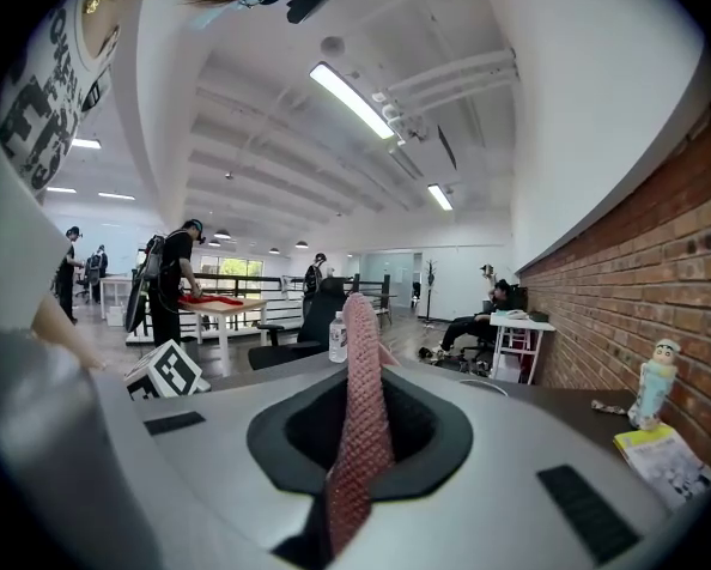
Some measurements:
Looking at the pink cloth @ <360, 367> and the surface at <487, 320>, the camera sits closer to the pink cloth @ <360, 367>.
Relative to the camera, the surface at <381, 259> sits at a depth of 21.5 ft.
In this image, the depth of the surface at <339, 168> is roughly 12.4 ft.
